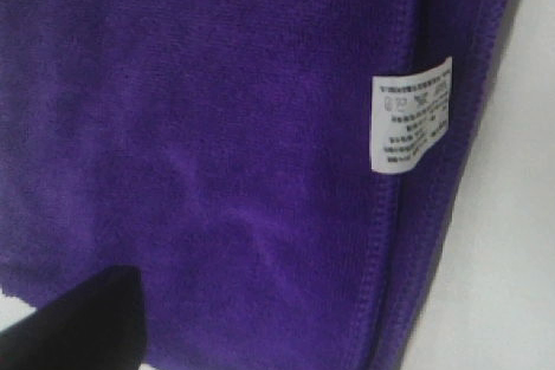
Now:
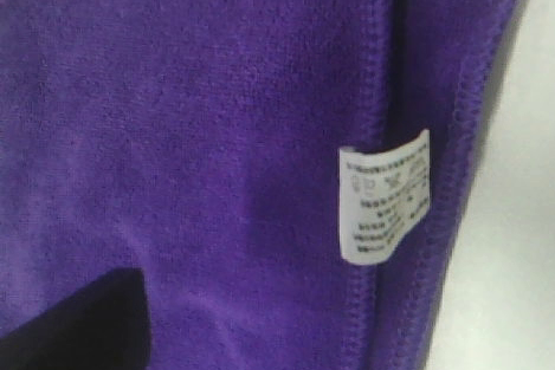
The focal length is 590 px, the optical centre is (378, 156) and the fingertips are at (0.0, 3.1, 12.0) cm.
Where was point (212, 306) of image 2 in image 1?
[251, 219]
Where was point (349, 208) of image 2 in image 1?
[381, 125]
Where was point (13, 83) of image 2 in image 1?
[73, 22]
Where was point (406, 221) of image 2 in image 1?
[428, 138]
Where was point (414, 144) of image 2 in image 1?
[440, 69]
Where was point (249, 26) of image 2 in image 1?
out of view
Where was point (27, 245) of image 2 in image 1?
[78, 171]
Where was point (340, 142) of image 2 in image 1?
[372, 73]
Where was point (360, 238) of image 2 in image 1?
[390, 150]
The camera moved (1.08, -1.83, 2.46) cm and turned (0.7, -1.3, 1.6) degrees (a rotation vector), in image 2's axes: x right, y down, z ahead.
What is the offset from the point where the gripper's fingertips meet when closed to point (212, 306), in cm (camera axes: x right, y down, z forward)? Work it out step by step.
Same point in image 1: (251, 219)
Lens distortion: small
Corrected for the turn = (251, 219) rotated by (-0.7, 1.3, -1.6) degrees = (267, 229)
Shift in y = 229 - 306 = -77 px
Pixels from centre = 229 - 156 = 73 px
Depth = (focal length * move down - pixels from centre * move ahead) / shift = (590 * (-1.83) - 73 * 2.46) / (-77) = (-1079.7 - 179.58) / (-77) = -1259.28 / (-77) = 16.4 cm
Right of the camera = (x - centre x) * depth / focal length = (212 - 378) * 16.4 / 590 = -4.6 cm
Down from the camera = (y - centre y) * depth / focal length = (306 - 156) * 16.4 / 590 = 4.2 cm
From the fingertips = (right, down, depth) - fingertips = (-4.6, 4.2, 16.4) - (0.0, 3.1, 12.0) = (-4.6, 1.1, 4.4) cm
Between the fingers? no
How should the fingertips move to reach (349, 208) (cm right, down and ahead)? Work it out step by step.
Same point in image 1: (381, 125)
Lens distortion: small
Corrected for the turn = (381, 125) rotated by (-0.7, 1.3, -1.6) degrees = (394, 132)
Shift in y = 132 - 208 = -76 px
Pixels from centre = 132 - 156 = -24 px
Depth = (focal length * move down - pixels from centre * move ahead) / shift = (590 * (-1.83) - (-24) * 2.46) / (-76) = (-1079.7 - (-59.04)) / (-76) = -1020.66 / (-76) = 13.4 cm
Right of the camera = (x - centre x) * depth / focal length = (349 - 378) * 13.4 / 590 = -0.7 cm
Down from the camera = (y - centre y) * depth / focal length = (208 - 156) * 13.4 / 590 = 1.2 cm
From the fingertips = (right, down, depth) - fingertips = (-0.7, 1.2, 13.4) - (0.0, 3.1, 12.0) = (-0.7, -1.9, 1.4) cm
Between the fingers? no
